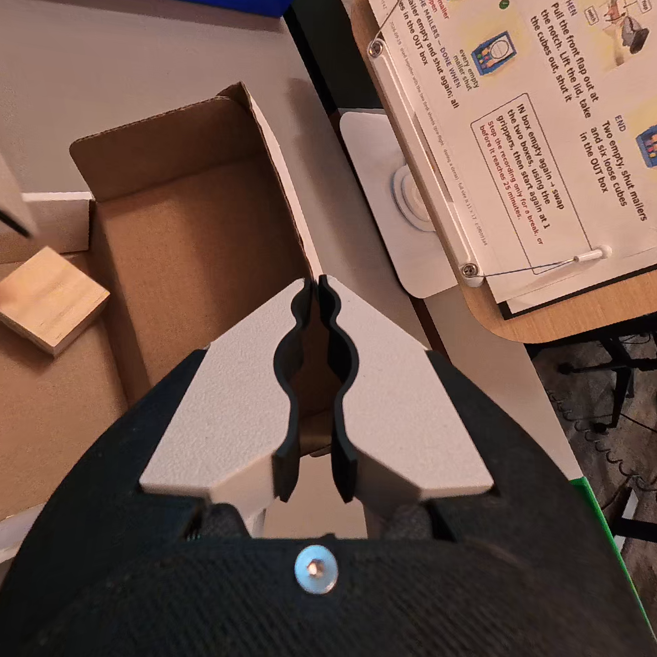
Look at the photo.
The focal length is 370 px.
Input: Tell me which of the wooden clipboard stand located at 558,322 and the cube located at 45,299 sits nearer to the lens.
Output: cube
